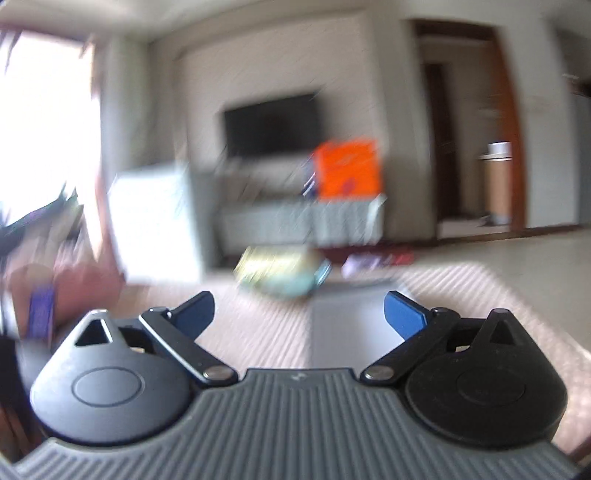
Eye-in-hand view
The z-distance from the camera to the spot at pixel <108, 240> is 2.07 metres.
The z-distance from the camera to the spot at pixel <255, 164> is 2.36 metres.
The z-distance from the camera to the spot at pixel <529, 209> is 1.91 metres.
